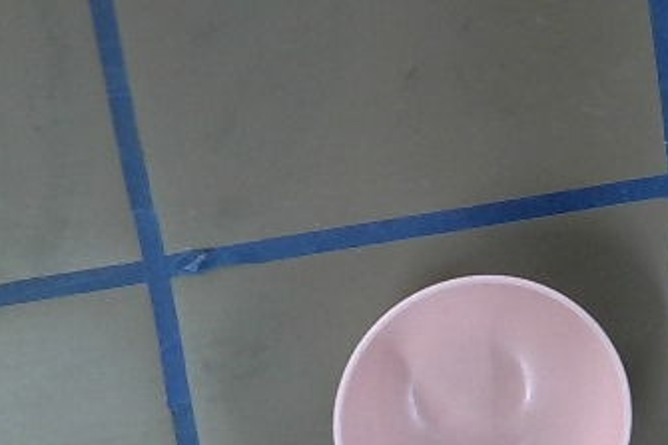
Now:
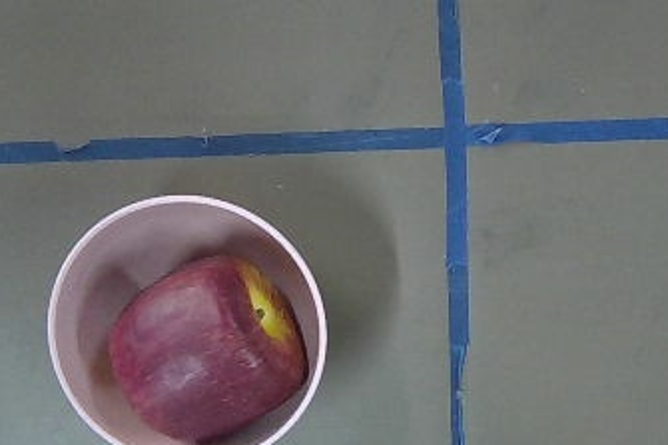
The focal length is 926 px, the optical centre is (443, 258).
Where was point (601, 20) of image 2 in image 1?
[294, 127]
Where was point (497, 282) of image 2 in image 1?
[227, 416]
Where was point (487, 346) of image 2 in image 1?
out of view
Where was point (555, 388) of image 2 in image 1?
out of view
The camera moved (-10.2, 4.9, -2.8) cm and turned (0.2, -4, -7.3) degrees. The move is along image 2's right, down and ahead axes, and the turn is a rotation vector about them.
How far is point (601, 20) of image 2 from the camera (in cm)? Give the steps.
Match in image 1: (294, 127)
Lens distortion: small
Without the rotation = (294, 127) rotated by (-0.2, 4, 7.3) degrees = (377, 118)
Parallax in x = 377 - 601 = -224 px
Pixels from centre = 377 - 443 = -66 px
Depth = (focal length * move right - pixels from centre * move ahead) / parallax = (926 * (-10.2) - (-66) * (-2.8)) / (-224) = (-9445.2 - 184.8) / (-224) = -9630 / (-224) = 43.0 cm
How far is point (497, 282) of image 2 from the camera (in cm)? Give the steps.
Match in image 1: (227, 416)
Lens distortion: small
Without the rotation = (227, 416) rotated by (-0.2, 4, 7.3) degrees = (276, 393)
Parallax in x = 276 - 497 = -221 px
Pixels from centre = 276 - 443 = -167 px
Depth = (focal length * move right - pixels from centre * move ahead) / parallax = (926 * (-10.2) - (-167) * (-2.8)) / (-221) = (-9445.2 - 467.6) / (-221) = -9912.8 / (-221) = 44.9 cm
